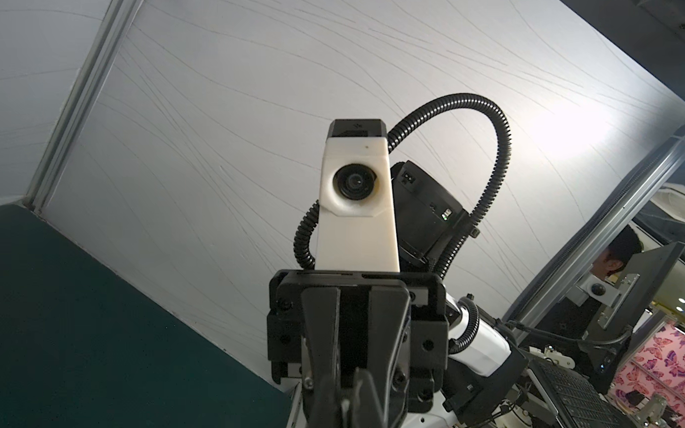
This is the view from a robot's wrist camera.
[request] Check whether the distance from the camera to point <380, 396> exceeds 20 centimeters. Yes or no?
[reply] no
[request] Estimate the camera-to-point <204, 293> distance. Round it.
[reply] 78 centimeters
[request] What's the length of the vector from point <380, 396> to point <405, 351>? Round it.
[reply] 5 centimeters
